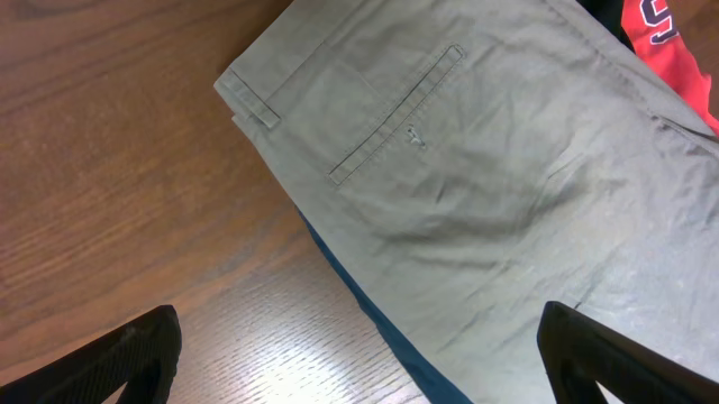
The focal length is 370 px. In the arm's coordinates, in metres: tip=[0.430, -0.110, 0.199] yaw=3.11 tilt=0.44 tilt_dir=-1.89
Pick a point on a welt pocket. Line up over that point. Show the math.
Welt pocket: pixel (453, 55)
Going straight down, the gripper lands at: (325, 244)
Error right in the image: about 0.094 m
Error up in the image: about 0.143 m
Image right, in the arm's axes = (cos(yaw), sin(yaw)) = (cos(3.11), sin(3.11)) = (-1.000, 0.032)
Image up, in the arm's axes = (-sin(yaw), cos(yaw)) = (-0.032, -1.000)
Move = error right * image right + error up * image up = 0.094 * (-1.000, 0.032) + 0.143 * (-0.032, -1.000) = (-0.099, -0.140) m
Goal = tip + move = (0.430, -0.110) + (-0.099, -0.140) = (0.331, -0.250) m
Length of the move = sqrt((-0.099)^2 + (-0.140)^2) = 0.171 m
Lined up before moving (within 0.02 m)? 0.171 >= 0.02, so no
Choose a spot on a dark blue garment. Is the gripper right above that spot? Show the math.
Dark blue garment: pixel (435, 386)
Going straight down, the gripper lands at: (325, 244)
Error right in the image: about 0.096 m
Error up in the image: about -0.125 m
Image right, in the arm's axes = (cos(yaw), sin(yaw)) = (cos(3.11), sin(3.11)) = (-1.000, 0.032)
Image up, in the arm's axes = (-sin(yaw), cos(yaw)) = (-0.032, -1.000)
Move = error right * image right + error up * image up = 0.096 * (-1.000, 0.032) + (-0.125) * (-0.032, -1.000) = (-0.092, 0.128) m
Goal = tip + move = (0.430, -0.110) + (-0.092, 0.128) = (0.338, 0.018) m
Length of the move = sqrt((-0.092)^2 + 0.128^2) = 0.158 m
Lined up (within 0.02 m)? 0.158 >= 0.02, so no
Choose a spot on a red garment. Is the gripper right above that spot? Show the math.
Red garment: pixel (660, 48)
Going straight down, the gripper lands at: (325, 244)
Error right in the image: about 0.295 m
Error up in the image: about 0.170 m
Image right, in the arm's axes = (cos(yaw), sin(yaw)) = (cos(3.11), sin(3.11)) = (-1.000, 0.032)
Image up, in the arm's axes = (-sin(yaw), cos(yaw)) = (-0.032, -1.000)
Move = error right * image right + error up * image up = 0.295 * (-1.000, 0.032) + 0.170 * (-0.032, -1.000) = (-0.300, -0.161) m
Goal = tip + move = (0.430, -0.110) + (-0.300, -0.161) = (0.130, -0.271) m
Length of the move = sqrt((-0.300)^2 + (-0.161)^2) = 0.340 m
Lined up (within 0.02 m)? 0.340 >= 0.02, so no
